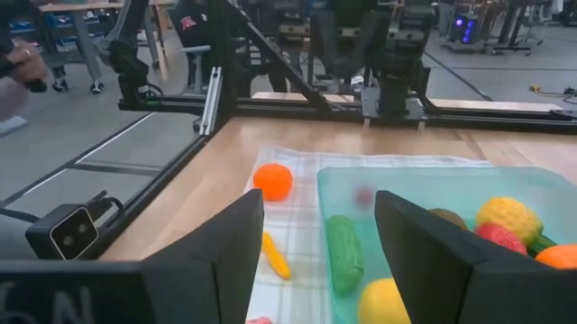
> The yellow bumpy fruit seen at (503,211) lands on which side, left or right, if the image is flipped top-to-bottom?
right
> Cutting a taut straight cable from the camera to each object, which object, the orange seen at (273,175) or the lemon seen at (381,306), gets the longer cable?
the orange
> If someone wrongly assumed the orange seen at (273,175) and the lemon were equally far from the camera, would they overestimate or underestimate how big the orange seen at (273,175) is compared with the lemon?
underestimate
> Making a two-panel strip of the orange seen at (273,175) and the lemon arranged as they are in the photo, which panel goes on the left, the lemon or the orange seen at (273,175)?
the orange
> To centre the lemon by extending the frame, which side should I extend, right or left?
right
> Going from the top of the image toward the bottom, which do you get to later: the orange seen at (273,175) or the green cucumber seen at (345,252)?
the green cucumber
